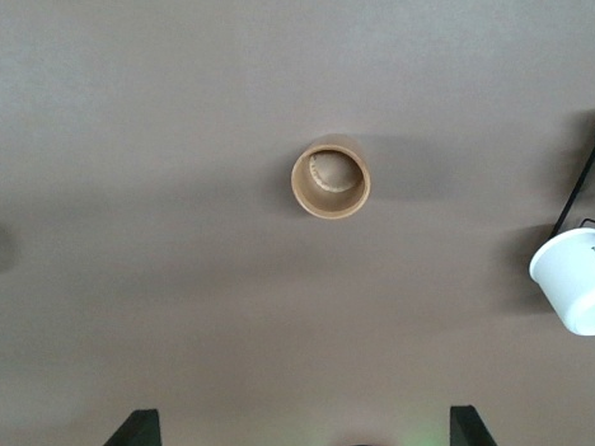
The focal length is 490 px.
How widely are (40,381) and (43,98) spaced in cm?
42.4

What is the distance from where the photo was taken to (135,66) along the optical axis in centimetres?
62.5

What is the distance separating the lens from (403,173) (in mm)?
621

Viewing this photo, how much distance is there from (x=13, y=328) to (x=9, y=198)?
19.8cm

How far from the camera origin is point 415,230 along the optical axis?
640mm

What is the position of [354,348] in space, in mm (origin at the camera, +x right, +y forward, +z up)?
(82, 697, -181)

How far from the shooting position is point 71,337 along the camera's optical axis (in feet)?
2.443

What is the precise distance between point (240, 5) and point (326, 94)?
14.2 centimetres

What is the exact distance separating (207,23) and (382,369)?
0.515 m

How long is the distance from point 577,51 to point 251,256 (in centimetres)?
48.0

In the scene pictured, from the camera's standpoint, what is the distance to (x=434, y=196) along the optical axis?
2.049ft

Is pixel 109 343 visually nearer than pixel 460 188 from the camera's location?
No

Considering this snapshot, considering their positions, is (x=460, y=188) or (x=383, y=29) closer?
(x=383, y=29)

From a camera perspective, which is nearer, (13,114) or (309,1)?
(309,1)

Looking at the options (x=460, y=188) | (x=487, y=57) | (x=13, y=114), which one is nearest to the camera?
(x=487, y=57)

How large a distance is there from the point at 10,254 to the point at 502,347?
2.309 ft

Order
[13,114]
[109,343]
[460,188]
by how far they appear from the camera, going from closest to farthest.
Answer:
[460,188], [13,114], [109,343]

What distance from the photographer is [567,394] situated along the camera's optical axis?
0.679 meters

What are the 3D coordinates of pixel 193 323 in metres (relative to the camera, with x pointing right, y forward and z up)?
(-0.147, 0.715, -0.144)

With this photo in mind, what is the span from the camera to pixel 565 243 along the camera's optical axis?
0.517m

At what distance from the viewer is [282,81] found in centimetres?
60.8

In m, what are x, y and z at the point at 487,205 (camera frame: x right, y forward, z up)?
(0.246, 0.619, 0.023)

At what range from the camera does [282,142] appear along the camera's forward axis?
0.629 m
